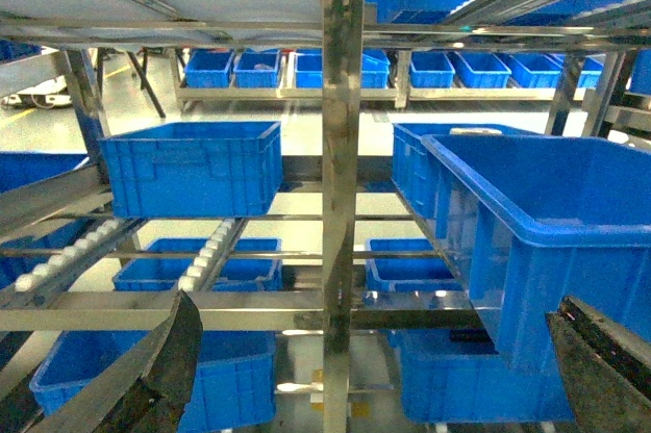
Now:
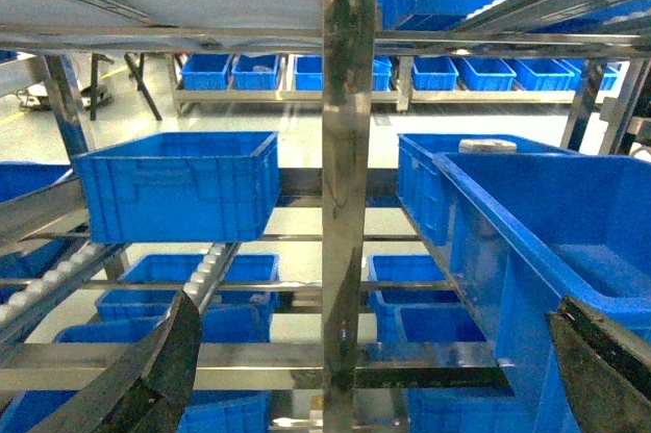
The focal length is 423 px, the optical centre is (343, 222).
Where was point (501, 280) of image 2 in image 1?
[474, 232]
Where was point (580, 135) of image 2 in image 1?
[562, 124]
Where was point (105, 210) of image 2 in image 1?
[127, 188]
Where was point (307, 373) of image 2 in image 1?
[309, 315]
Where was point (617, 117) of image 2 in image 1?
[595, 107]
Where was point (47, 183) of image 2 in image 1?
[67, 169]
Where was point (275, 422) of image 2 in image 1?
[280, 387]
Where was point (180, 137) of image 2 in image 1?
[189, 127]
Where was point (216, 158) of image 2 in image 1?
[227, 140]
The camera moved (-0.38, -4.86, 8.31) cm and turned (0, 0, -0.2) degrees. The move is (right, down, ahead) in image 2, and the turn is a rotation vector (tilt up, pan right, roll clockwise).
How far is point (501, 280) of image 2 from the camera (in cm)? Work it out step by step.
Match in image 1: (474, 232)
Lens distortion: small
With the camera's turn undone = (474, 232) rotated by (0, 0, 0.2) degrees = (474, 232)
Parallax in y = 232 - 280 = -48 px
Pixels from centre = 232 - 222 = 10 px
Depth = (focal length × move down - pixels from centre × move ahead) / parallax = (423 × (-4.86) - 10 × 8.31) / (-48) = (-2055.78 - 83.1) / (-48) = -2138.88 / (-48) = 44.6 cm
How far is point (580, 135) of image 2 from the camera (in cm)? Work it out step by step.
Match in image 1: (562, 124)
Lens distortion: small
With the camera's turn undone = (562, 124) rotated by (0, 0, 0.2) degrees = (562, 125)
Parallax in x = 562 - 580 = -18 px
Pixels from centre = 562 - 343 = 219 px
Depth = (focal length × move right - pixels from centre × move ahead) / parallax = (423 × (-0.38) - 219 × 8.31) / (-18) = (-160.74 - 1819.89) / (-18) = -1980.63 / (-18) = 110.0 cm
